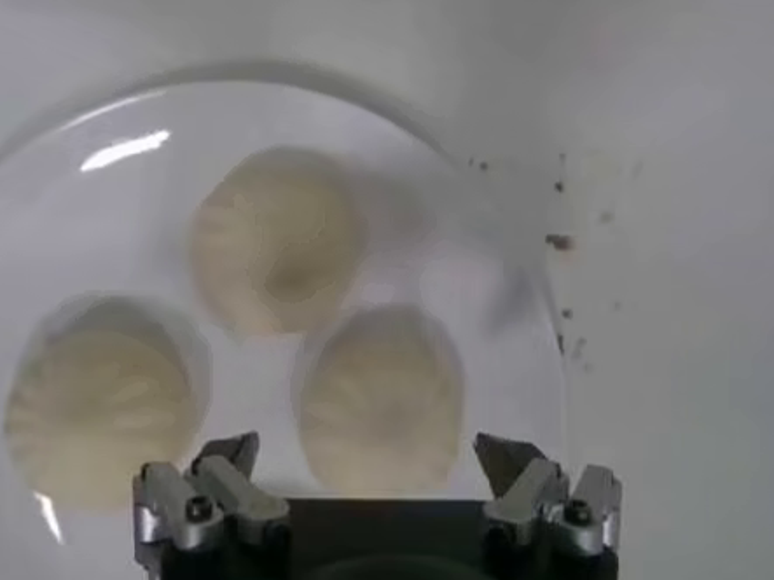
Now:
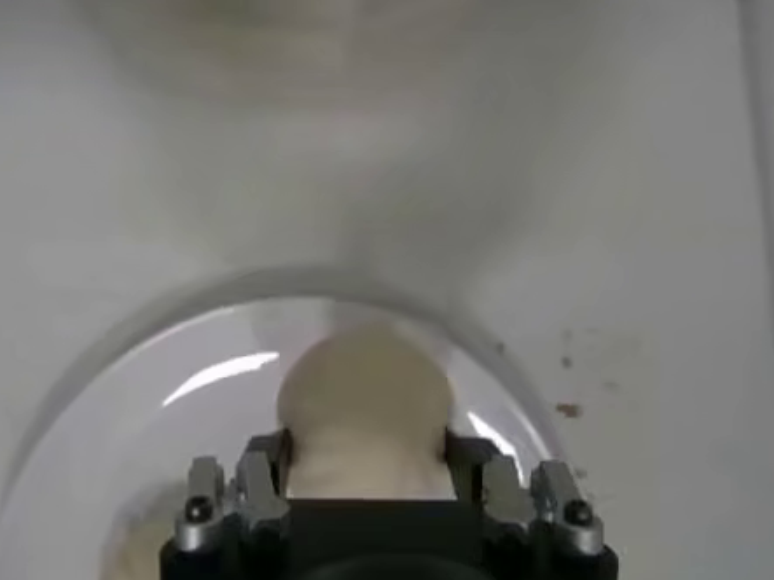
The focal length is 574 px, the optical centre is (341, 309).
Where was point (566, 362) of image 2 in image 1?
[559, 187]
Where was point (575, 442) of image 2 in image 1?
[564, 281]
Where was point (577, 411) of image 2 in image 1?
[568, 244]
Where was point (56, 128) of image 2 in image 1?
out of view
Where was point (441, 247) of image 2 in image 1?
[411, 39]
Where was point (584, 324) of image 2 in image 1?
[581, 141]
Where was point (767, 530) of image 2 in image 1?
out of view
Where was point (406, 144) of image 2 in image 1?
out of view
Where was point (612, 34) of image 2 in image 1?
out of view
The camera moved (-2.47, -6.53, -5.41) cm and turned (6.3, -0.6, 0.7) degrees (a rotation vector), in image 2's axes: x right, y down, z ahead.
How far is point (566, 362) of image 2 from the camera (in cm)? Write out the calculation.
In image 1: (559, 187)
Lens distortion: small
Without the rotation = (559, 187) rotated by (-6.3, 0.6, -0.7) degrees = (561, 249)
Parallax in y = 249 - 362 = -113 px
Pixels from centre = 249 - 309 = -60 px
Depth = (focal length * move down - pixels from centre * move ahead) / parallax = (574 * (-6.53) - (-60) * (-5.41)) / (-113) = (-3748.22 - 324.6) / (-113) = -4072.82 / (-113) = 36.0 cm
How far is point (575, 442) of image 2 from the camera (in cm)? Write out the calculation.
In image 1: (564, 281)
Lens distortion: small
Without the rotation = (564, 281) rotated by (-6.3, 0.6, -0.7) degrees = (571, 341)
Parallax in y = 341 - 442 = -101 px
Pixels from centre = 341 - 309 = 32 px
Depth = (focal length * move down - pixels from centre * move ahead) / parallax = (574 * (-6.53) - 32 * (-5.41)) / (-101) = (-3748.22 - (-173.12)) / (-101) = -3575.1 / (-101) = 35.4 cm
